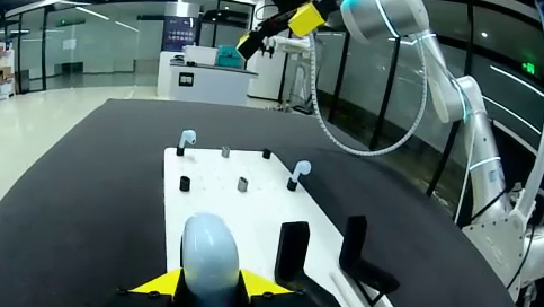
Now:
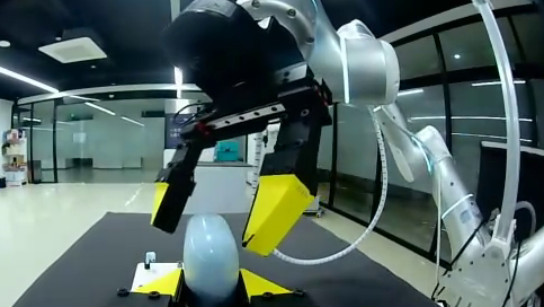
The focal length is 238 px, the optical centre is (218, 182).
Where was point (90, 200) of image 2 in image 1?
[80, 105]
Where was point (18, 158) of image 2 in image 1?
[5, 71]
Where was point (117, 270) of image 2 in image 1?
[132, 160]
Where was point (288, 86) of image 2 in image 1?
moved
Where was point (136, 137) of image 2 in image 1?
[131, 40]
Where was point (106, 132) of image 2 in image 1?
[98, 37]
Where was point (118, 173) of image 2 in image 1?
[109, 77]
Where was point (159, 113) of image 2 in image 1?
[157, 16]
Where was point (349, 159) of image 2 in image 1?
[354, 88]
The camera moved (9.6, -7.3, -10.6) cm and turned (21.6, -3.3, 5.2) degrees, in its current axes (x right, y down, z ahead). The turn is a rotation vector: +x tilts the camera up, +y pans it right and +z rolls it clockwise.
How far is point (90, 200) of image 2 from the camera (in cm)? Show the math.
Match in image 1: (80, 105)
Lens distortion: too large to triangulate
Estimated depth ≈ 336.7 cm
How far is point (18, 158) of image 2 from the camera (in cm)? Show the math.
Match in image 1: (5, 71)
Lens distortion: too large to triangulate
Estimated depth ≈ 394.8 cm
